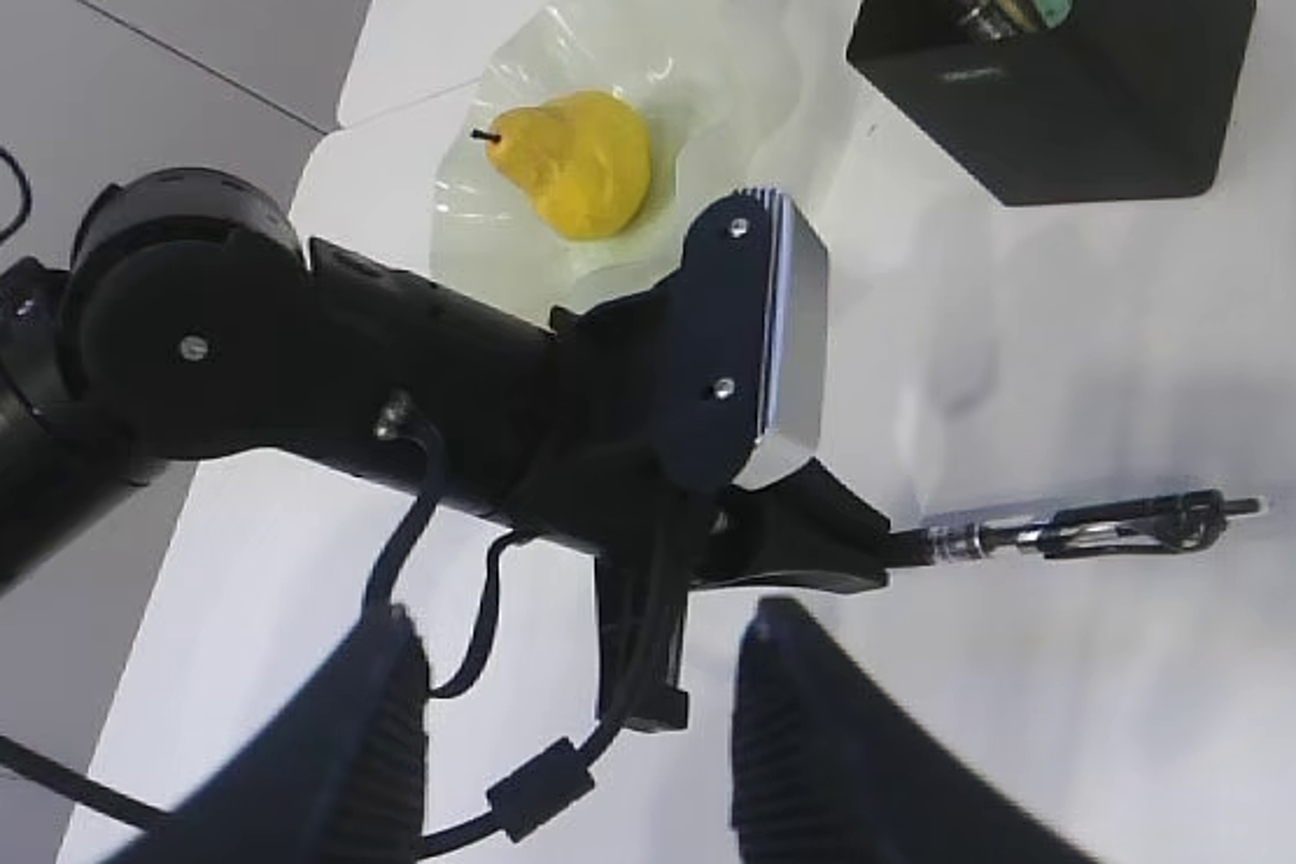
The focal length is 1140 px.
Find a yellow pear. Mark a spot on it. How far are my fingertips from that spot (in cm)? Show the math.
Where the fingertips would meet: pixel (570, 633), depth ≈ 12.1 cm
Yellow pear: pixel (569, 161), depth ≈ 54.9 cm
Ahead = object depth − fingertip depth = 54.9 − 12.1 = 42.8 cm
Right of the fingertips ≈ -0.4 cm
Down from the fingertips ≈ -13.7 cm
Total distance = √(ahead² + right² + down²) = √(42.8² + (-0.4)² + (-13.7)²) = 44.9 cm
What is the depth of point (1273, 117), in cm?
36.1
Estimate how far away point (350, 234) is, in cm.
84.0
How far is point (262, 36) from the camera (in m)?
1.421
